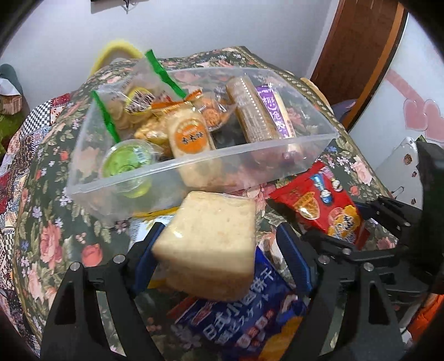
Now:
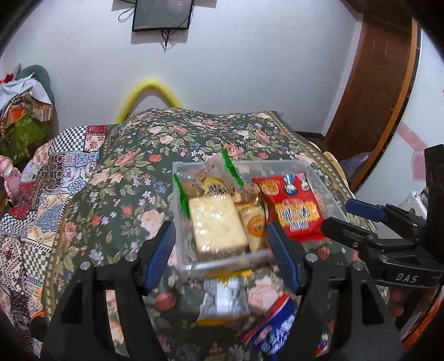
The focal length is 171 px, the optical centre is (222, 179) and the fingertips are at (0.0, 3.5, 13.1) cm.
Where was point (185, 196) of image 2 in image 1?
[110, 116]
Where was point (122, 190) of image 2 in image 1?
[62, 137]
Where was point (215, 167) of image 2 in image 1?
[140, 74]
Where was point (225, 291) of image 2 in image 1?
[147, 231]
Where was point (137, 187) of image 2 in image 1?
[77, 129]
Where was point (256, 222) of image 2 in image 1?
[187, 129]
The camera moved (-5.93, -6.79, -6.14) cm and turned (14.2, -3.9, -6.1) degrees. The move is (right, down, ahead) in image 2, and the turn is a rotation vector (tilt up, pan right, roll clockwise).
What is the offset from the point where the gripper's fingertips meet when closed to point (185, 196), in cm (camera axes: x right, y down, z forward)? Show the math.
In image 1: (110, 116)
Lens distortion: too large to triangulate
Depth by eye ≈ 23.9 cm
Right of the camera = (x - centre x) · depth / focal length = (185 - 222) · 23.9 / 171 = -5.2 cm
Down from the camera = (y - centre y) · depth / focal length = (196 - 179) · 23.9 / 171 = 2.4 cm
Offset = (right, down, depth) - fingertips = (-5.2, 2.4, 23.9) - (0.0, 3.5, 13.1) = (-5.2, -1.1, 10.8) cm
Between the fingers? no
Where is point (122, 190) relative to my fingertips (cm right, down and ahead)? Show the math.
In image 1: (62, 137)
Lens distortion: too large to triangulate
Depth by eye ≈ 27.1 cm
Right of the camera ≈ -18.2 cm
Down from the camera ≈ 2.0 cm
Offset = (right, down, depth) - fingertips = (-18.2, 2.0, 27.1) - (0.0, 3.5, 13.1) = (-18.2, -1.5, 14.0) cm
Between the fingers? no
